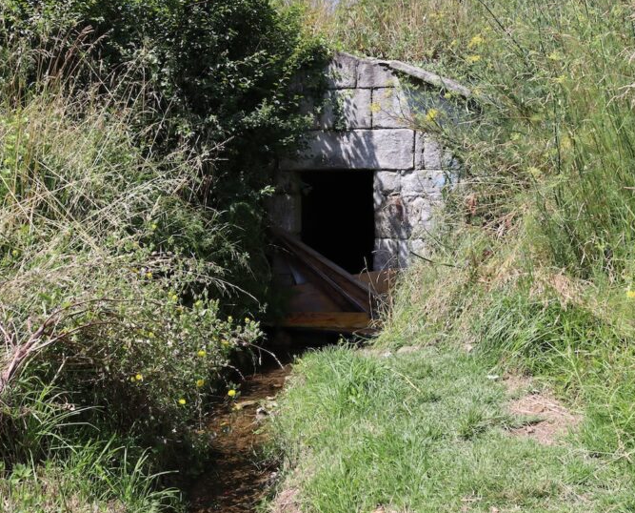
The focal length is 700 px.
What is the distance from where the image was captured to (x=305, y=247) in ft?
25.0

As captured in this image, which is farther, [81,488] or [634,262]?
[634,262]

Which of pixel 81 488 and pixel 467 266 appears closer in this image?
pixel 81 488

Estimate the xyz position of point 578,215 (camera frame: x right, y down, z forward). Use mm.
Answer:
(1523, -236, 4082)

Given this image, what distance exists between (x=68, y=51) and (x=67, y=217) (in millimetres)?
2381

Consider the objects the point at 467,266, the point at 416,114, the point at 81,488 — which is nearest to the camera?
the point at 81,488

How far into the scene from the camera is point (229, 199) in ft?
21.5

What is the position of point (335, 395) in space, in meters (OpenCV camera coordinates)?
(0.11, 0.83, 4.19)

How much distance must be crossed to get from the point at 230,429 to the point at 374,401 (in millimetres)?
1096

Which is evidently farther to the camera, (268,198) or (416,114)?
(268,198)

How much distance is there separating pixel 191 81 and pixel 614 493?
5.07 m

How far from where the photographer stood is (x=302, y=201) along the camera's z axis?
856cm

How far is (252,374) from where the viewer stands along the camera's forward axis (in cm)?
605

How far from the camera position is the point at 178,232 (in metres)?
5.61

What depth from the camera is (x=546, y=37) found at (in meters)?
4.74

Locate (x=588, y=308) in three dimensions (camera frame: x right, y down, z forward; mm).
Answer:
(1467, 281, 3777)

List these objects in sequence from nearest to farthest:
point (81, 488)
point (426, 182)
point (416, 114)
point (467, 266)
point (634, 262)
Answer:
1. point (81, 488)
2. point (634, 262)
3. point (467, 266)
4. point (416, 114)
5. point (426, 182)

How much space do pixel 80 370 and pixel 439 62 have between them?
5225mm

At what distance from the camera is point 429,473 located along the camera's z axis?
3.12m

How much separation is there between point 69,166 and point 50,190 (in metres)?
0.22

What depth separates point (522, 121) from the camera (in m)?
5.07

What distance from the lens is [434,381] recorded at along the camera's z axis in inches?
163

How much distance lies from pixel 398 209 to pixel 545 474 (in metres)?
4.69
